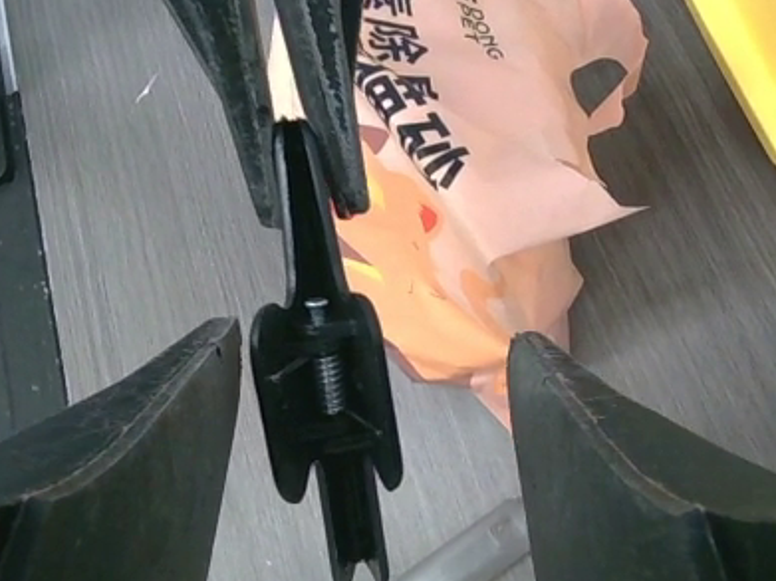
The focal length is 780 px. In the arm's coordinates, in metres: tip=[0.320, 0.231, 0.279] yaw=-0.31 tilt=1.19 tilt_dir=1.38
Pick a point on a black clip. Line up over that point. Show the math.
Black clip: at (318, 359)
Spot straight below the gripper: (371, 342)
Error right in the image ~ -0.009 m
Error up in the image ~ -0.004 m
Image right, in the arm's axes = (cos(yaw), sin(yaw)) = (cos(-0.31), sin(-0.31)) = (0.952, -0.305)
Image up, in the arm's axes = (-sin(yaw), cos(yaw)) = (0.305, 0.952)
Move = error right * image right + error up * image up = -0.009 * (0.952, -0.305) + (-0.004) * (0.305, 0.952) = (-0.010, -0.001) m
Target = tip + move = (0.320, 0.231) + (-0.010, -0.001) = (0.310, 0.230) m
Distance to move = sqrt((-0.010)**2 + (-0.001)**2) = 0.010 m
Already lined up (within 0.02 m)? 0.010 < 0.02, so yes
